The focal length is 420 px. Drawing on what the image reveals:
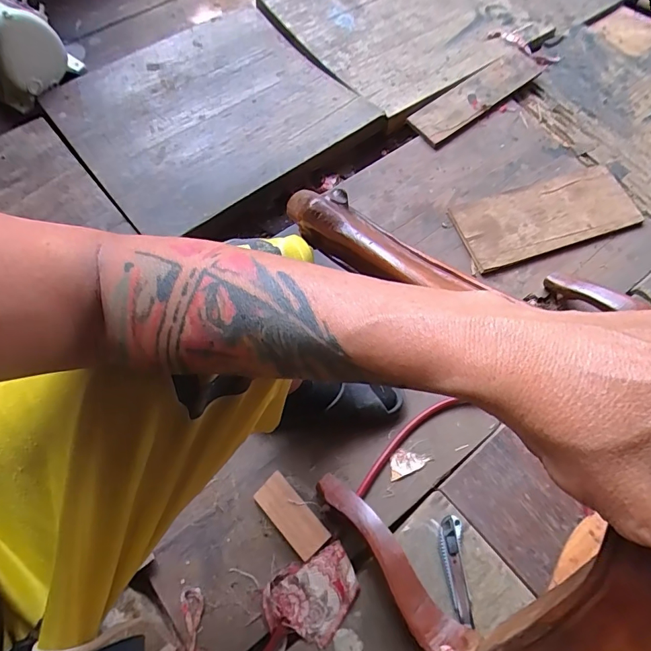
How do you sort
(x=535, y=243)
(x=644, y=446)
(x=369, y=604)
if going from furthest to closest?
1. (x=535, y=243)
2. (x=369, y=604)
3. (x=644, y=446)

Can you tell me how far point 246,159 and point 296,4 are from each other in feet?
1.871

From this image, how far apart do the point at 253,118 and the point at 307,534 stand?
0.903m

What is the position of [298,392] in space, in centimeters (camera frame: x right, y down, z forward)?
(-4.1, 10.0, 63.4)

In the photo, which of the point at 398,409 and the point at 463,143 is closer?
the point at 398,409

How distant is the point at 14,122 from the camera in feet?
3.325

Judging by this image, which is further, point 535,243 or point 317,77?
point 317,77

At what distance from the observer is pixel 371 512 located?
0.642 meters

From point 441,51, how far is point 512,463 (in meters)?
1.043

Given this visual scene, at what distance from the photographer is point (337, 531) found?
66.4 cm

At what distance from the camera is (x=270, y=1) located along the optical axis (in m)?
1.175

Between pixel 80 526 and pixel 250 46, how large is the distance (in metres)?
1.217

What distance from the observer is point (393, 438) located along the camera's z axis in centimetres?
73.7

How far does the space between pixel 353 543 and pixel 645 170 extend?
1.094m

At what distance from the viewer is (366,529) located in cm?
61.8

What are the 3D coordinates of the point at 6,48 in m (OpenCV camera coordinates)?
(-0.737, -0.640, 0.979)

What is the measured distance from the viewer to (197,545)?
665 millimetres

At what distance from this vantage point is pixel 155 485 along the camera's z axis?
30.5cm

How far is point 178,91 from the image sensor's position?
106.9 centimetres

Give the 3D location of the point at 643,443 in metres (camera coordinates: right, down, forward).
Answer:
(0.107, 0.040, 0.142)

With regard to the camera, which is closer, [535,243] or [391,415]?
[391,415]

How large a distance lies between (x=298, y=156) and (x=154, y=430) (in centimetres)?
78.4

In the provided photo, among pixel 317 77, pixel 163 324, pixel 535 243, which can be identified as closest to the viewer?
pixel 163 324
